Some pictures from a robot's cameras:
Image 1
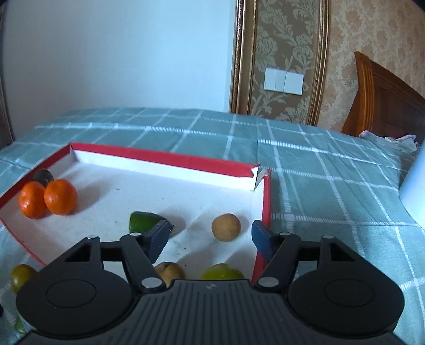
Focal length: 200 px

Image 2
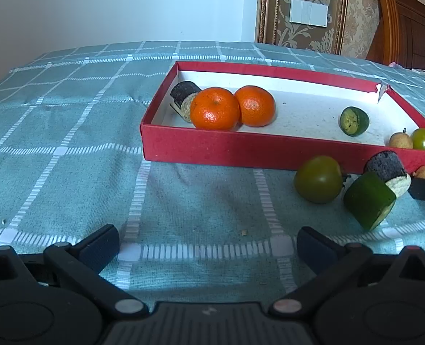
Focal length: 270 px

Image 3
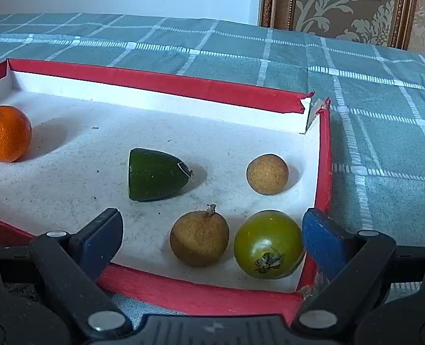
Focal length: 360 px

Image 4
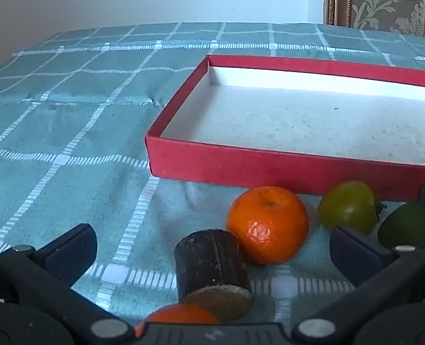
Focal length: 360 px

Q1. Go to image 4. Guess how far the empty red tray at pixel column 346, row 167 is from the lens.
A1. around 20.5 centimeters

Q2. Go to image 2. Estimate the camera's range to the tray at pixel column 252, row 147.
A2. around 19.9 centimeters

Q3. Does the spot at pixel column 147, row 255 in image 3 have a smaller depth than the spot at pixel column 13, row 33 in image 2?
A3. yes

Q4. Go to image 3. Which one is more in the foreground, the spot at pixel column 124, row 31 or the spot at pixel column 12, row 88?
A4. the spot at pixel column 12, row 88

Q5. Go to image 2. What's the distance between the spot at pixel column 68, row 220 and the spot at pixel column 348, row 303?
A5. around 16.3 centimeters

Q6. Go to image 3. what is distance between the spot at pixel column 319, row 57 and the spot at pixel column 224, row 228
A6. around 36.3 centimeters

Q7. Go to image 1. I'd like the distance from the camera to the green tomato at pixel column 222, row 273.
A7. around 12.0 centimeters

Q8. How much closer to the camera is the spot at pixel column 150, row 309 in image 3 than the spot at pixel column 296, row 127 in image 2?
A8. 10.9 centimeters

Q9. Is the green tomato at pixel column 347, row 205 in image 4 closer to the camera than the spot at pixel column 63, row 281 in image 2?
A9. no

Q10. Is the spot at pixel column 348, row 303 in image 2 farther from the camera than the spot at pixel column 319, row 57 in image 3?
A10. no

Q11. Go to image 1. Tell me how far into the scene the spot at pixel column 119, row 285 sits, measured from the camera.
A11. around 5.1 centimeters

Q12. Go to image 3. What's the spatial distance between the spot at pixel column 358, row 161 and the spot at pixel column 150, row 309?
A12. around 19.5 centimeters

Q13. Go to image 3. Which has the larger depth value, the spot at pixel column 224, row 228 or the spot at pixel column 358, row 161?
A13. the spot at pixel column 358, row 161

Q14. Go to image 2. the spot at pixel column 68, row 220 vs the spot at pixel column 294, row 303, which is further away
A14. the spot at pixel column 68, row 220

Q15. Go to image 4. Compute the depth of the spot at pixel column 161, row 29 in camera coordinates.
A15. around 62.7 centimeters

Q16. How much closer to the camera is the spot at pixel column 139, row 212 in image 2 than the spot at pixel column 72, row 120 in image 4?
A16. 16.0 centimeters

